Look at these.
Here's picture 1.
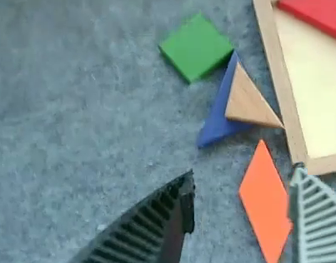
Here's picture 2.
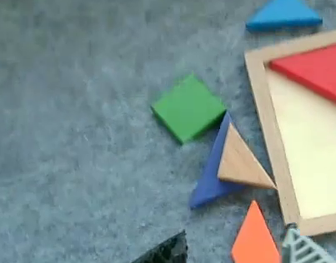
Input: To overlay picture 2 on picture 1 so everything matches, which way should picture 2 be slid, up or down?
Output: up
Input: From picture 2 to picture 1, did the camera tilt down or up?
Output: down
